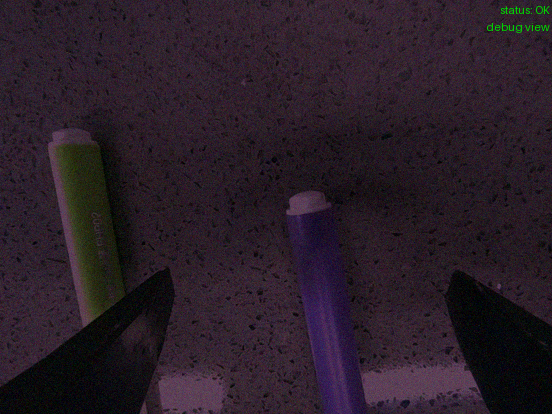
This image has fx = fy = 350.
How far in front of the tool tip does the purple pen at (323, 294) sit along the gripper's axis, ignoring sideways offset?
roughly 6 millimeters
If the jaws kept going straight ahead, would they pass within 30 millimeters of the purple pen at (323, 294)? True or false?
true
